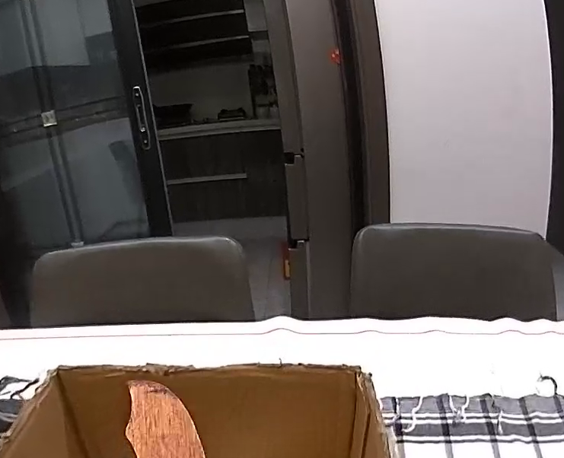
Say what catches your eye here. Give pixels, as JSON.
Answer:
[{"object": "dark-framed sliding glass door", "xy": [38, 90]}]

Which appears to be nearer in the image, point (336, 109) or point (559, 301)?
point (336, 109)

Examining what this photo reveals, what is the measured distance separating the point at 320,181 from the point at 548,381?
1.23m

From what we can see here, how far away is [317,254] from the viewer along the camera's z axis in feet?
5.82

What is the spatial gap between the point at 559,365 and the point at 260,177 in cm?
297.4

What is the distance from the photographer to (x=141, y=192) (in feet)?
5.21

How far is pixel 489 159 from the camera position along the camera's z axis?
4.655ft

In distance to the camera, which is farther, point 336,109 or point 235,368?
point 336,109

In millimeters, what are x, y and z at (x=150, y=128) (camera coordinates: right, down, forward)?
(-414, -348, 1502)

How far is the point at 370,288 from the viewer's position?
72.1cm

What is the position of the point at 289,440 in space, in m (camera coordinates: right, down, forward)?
(0.010, 0.156, 0.326)

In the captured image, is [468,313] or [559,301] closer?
[468,313]

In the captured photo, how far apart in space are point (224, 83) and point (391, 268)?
315.6cm

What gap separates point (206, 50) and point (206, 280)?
3049 millimetres

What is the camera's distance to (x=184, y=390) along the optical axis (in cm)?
31.3

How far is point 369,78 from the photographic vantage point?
4.443 feet

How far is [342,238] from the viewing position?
1.74m

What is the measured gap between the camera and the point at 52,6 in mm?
1358
